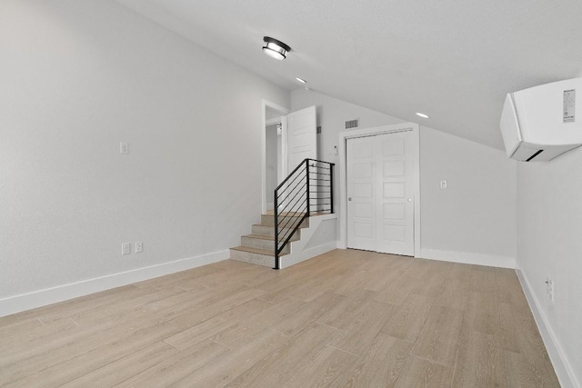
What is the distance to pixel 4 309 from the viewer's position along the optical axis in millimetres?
2322

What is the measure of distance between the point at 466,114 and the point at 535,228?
3.89 feet

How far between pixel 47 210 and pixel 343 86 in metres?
3.51

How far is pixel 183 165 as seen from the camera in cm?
371

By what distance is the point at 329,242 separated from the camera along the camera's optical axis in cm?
489

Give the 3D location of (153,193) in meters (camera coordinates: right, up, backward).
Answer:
(-1.77, 0.01, -3.38)

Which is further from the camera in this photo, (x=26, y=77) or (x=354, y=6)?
(x=26, y=77)

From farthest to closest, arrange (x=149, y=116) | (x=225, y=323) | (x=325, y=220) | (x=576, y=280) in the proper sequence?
(x=325, y=220) > (x=149, y=116) > (x=225, y=323) > (x=576, y=280)

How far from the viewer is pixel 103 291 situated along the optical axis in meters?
2.90

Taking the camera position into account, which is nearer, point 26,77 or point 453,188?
point 26,77

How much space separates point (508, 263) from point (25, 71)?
5946mm

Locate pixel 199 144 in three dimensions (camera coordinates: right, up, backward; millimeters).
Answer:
(-1357, 729, -3912)

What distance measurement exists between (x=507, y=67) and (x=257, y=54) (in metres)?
2.90

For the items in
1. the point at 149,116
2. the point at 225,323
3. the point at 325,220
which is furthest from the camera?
the point at 325,220

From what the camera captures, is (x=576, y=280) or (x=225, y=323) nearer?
(x=576, y=280)

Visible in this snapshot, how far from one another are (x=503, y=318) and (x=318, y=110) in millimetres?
4331

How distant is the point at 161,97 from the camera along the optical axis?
3.47 meters

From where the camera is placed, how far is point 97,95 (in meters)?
2.91

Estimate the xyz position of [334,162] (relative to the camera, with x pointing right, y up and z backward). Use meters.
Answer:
(0.85, 0.62, -5.17)

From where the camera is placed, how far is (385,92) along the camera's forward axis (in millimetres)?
2895

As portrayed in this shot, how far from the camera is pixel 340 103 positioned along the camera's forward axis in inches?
199

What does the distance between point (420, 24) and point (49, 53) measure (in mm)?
3330

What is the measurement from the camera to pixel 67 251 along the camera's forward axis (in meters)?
2.69
